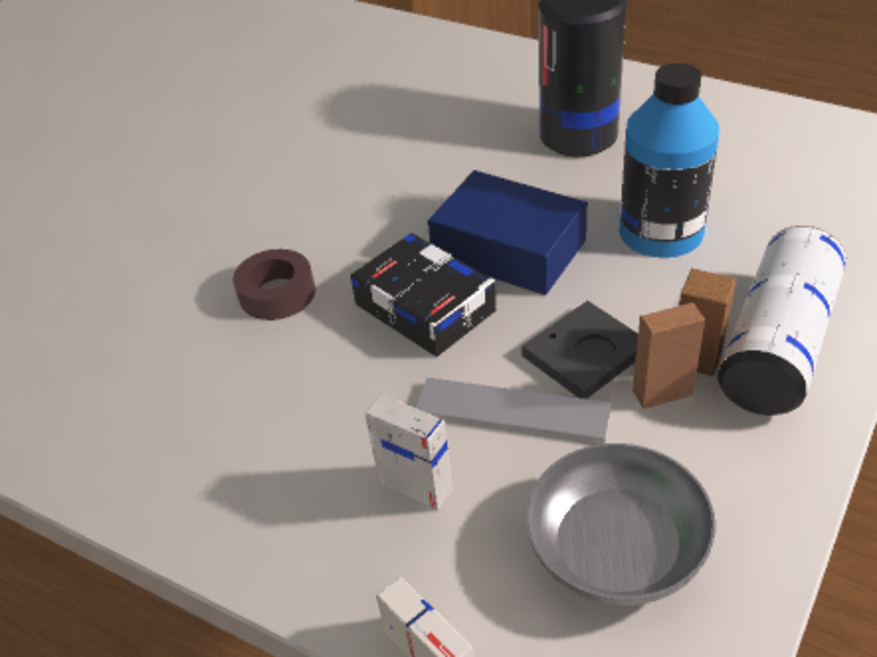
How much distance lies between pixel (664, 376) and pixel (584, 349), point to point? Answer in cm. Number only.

6.7

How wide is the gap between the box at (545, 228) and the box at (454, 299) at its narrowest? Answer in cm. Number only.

1.1

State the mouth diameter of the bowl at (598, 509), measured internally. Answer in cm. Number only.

9.8

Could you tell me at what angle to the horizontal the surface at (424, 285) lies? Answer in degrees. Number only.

0

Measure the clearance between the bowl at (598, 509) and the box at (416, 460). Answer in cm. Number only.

5.1

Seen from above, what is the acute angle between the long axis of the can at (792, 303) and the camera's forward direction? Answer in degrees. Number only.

31

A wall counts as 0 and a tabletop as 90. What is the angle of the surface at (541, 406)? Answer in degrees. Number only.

90

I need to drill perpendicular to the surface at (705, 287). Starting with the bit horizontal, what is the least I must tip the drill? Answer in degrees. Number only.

88

